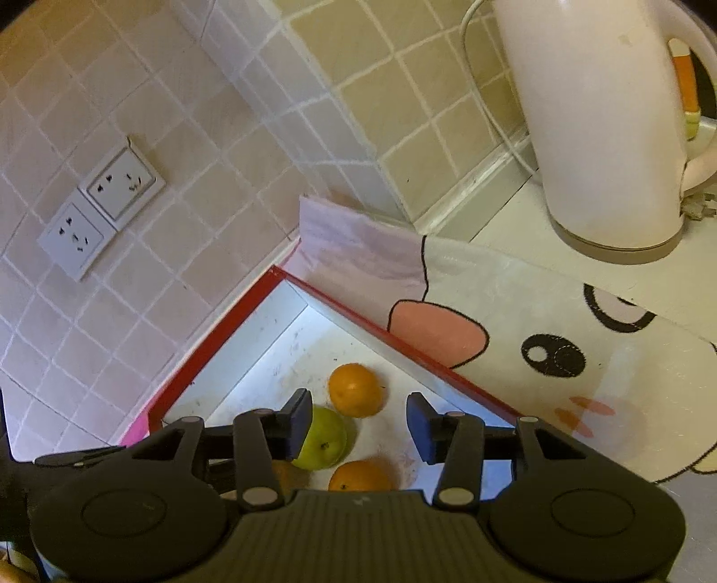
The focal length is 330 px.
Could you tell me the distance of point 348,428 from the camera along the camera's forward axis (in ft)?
0.826

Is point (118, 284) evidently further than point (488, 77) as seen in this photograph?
Yes

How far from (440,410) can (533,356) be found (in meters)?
0.075

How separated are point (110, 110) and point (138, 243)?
0.591 feet

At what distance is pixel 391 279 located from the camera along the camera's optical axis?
33.0 cm

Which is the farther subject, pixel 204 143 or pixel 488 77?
pixel 204 143

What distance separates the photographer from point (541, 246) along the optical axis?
29.2cm

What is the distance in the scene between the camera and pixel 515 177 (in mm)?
346

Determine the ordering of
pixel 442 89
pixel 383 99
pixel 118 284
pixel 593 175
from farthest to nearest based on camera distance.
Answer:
pixel 118 284 > pixel 442 89 > pixel 383 99 > pixel 593 175

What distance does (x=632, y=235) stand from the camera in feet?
0.672

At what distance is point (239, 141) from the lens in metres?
0.372

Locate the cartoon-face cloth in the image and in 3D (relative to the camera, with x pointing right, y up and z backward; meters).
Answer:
(547, 354), at (0.127, -0.025, -0.201)

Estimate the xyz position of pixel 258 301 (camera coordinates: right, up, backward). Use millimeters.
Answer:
(-106, 17, -345)

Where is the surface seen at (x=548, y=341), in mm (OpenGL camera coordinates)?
(129, -16, -205)

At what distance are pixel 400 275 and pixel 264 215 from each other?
0.738 ft

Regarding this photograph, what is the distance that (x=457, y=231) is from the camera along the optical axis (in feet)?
1.095

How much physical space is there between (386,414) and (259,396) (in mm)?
150

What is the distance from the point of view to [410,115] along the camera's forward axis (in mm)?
268
